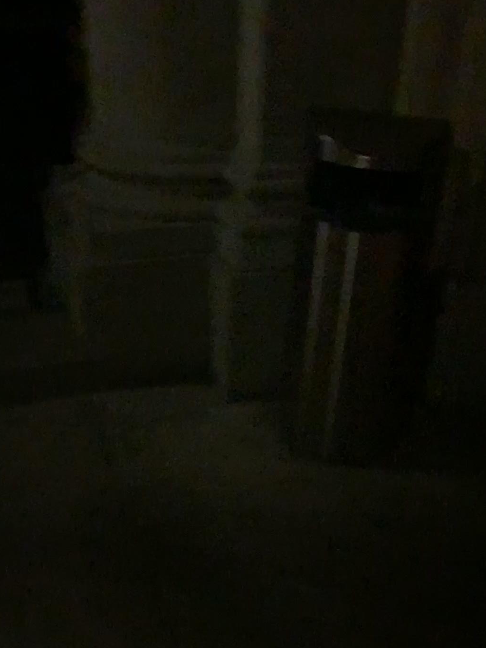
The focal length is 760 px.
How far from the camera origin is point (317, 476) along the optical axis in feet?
7.68

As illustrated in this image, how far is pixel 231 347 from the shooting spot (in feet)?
8.66

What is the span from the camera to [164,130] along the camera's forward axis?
8.34 feet

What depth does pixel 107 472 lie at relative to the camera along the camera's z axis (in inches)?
90.9

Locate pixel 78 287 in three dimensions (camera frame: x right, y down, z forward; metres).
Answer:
(-0.55, -0.12, 2.54)

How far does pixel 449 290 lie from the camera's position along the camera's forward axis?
2.58 meters

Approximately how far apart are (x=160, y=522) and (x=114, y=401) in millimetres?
622

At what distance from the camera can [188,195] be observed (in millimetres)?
2611

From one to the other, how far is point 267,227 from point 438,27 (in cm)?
79

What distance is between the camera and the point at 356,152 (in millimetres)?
2001

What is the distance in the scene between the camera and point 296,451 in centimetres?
240

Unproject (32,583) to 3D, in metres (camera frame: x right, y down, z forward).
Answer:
(-0.52, 0.65, 1.92)

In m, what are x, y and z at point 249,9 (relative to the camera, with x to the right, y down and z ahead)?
(0.02, -0.94, 2.27)

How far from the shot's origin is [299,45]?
239 centimetres
